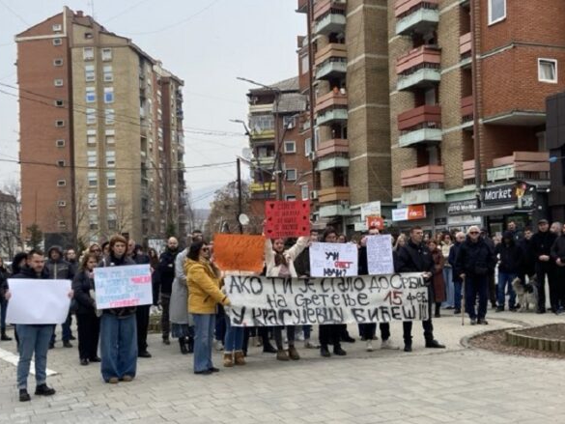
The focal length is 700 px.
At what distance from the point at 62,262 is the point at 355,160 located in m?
36.3

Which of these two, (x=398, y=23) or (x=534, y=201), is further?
(x=398, y=23)

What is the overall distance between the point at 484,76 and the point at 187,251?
2878 cm

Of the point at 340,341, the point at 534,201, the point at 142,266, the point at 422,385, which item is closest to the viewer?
the point at 422,385

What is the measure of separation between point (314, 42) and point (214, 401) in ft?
170

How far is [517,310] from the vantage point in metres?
16.5

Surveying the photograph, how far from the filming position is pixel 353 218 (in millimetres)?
49764

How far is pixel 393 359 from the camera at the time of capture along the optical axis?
1039 cm

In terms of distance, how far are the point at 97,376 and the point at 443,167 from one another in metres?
32.3

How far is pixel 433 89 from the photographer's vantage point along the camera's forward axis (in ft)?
136

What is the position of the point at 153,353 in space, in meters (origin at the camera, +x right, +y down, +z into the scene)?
(-2.25, 2.46, 12.21)

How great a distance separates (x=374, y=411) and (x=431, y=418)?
61 cm

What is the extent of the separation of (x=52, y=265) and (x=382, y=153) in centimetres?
3617

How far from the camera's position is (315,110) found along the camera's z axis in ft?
177

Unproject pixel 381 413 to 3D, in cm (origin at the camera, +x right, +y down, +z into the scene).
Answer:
(99, 202, 704)

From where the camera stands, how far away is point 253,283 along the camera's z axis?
10720 millimetres

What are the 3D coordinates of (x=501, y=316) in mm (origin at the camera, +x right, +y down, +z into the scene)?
(4842, 2304, 15515)

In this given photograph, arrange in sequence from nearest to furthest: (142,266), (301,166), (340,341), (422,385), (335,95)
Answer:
1. (422,385)
2. (142,266)
3. (340,341)
4. (335,95)
5. (301,166)

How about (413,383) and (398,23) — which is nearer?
(413,383)

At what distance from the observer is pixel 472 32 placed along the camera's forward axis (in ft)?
119

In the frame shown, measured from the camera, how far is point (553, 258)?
15518 millimetres

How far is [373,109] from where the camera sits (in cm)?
4754
